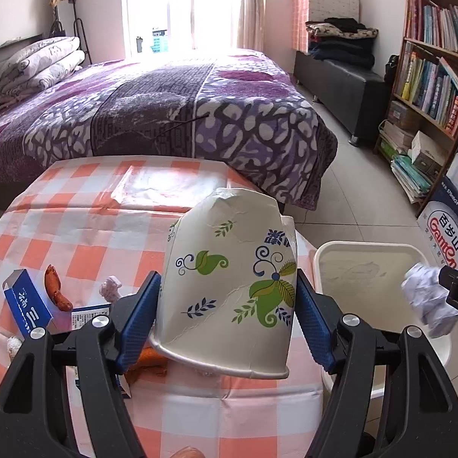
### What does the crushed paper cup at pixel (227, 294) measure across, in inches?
2.3 inches

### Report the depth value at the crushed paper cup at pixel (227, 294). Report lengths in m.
0.090 meters

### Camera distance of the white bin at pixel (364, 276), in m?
0.353 meters

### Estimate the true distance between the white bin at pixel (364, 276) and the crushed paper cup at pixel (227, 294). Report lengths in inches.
14.4 inches

